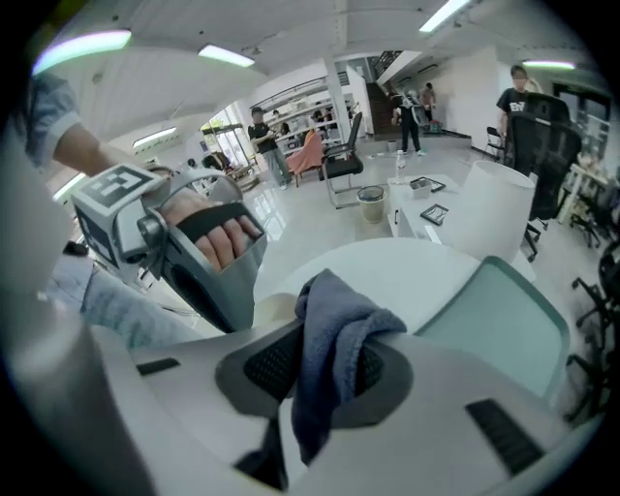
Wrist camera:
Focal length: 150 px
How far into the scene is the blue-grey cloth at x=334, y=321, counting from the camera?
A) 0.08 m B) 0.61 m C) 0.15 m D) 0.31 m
A
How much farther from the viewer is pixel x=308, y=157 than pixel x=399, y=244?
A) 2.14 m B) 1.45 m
A
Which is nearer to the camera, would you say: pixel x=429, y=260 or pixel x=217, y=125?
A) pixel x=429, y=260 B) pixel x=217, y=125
A
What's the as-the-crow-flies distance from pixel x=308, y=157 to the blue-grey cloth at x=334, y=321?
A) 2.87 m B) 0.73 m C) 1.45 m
A
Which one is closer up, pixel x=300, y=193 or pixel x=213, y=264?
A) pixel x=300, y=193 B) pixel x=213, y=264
B
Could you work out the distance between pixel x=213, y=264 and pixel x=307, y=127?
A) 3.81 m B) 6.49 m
A
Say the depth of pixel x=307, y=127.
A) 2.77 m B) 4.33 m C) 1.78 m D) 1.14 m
A
